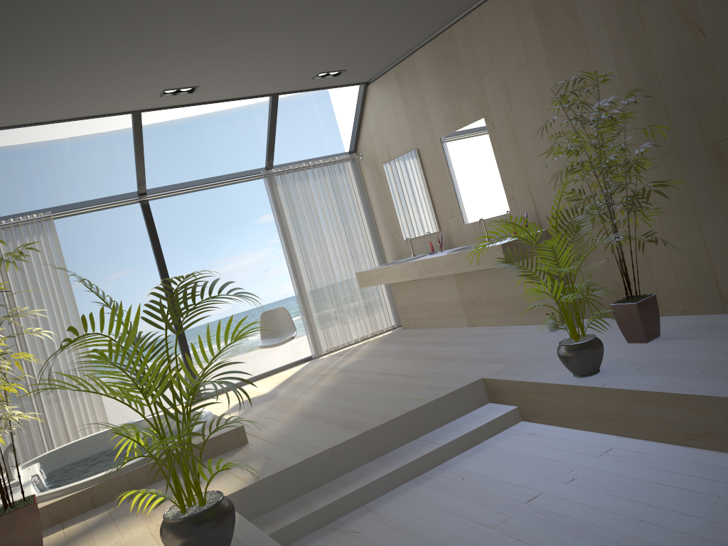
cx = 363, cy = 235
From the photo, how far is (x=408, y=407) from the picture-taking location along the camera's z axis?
3.97 metres

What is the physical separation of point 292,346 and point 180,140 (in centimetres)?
623

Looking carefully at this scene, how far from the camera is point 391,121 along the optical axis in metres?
6.69

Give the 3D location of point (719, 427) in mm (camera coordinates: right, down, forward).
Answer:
(1586, 857, 2805)

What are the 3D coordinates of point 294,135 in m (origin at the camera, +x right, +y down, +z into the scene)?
(-1.91, -2.75, 17.34)

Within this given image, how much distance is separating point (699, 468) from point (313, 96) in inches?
622

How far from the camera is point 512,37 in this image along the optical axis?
5042 millimetres

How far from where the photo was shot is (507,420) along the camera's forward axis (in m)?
3.87

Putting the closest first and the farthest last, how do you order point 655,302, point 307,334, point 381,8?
point 655,302 < point 381,8 < point 307,334

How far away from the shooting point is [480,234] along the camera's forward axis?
591 cm

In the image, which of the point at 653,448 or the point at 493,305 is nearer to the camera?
the point at 653,448

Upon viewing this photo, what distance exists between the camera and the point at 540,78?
4.90 m

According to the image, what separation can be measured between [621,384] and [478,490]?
3.04ft

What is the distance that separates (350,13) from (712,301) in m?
3.23

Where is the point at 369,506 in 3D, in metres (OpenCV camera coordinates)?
(0.03, 1.42, 3.29)

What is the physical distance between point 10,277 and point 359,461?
368 cm

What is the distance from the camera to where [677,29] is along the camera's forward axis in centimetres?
392

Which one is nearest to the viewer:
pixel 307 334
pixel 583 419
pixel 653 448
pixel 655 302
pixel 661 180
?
pixel 653 448

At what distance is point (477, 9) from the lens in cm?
529

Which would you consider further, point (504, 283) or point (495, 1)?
point (504, 283)

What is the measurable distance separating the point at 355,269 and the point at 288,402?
230 centimetres

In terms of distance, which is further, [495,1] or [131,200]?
[131,200]

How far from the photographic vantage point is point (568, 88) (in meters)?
4.70
